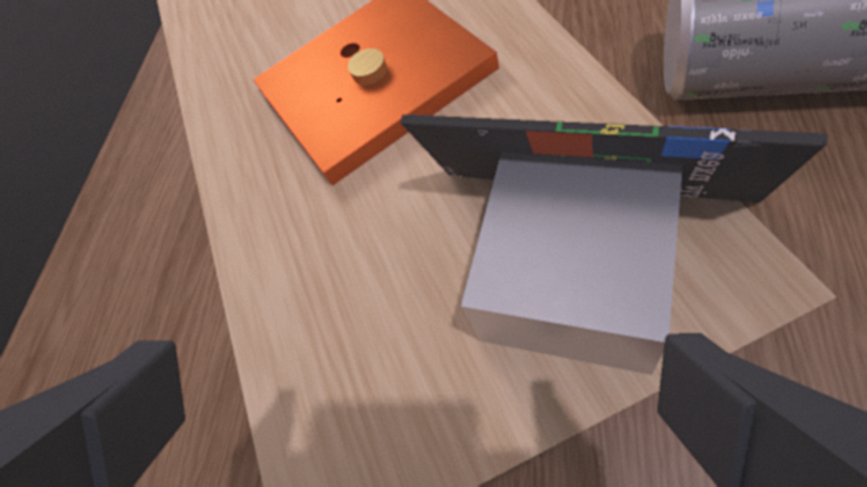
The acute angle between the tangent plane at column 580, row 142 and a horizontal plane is 72°.
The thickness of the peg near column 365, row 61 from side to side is 2.6 cm.
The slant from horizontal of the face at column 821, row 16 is 42°.
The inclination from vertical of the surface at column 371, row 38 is 90°.
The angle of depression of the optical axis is 58°.
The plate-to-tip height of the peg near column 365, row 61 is 0.9 cm.
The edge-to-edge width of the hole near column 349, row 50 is 1.6 cm.
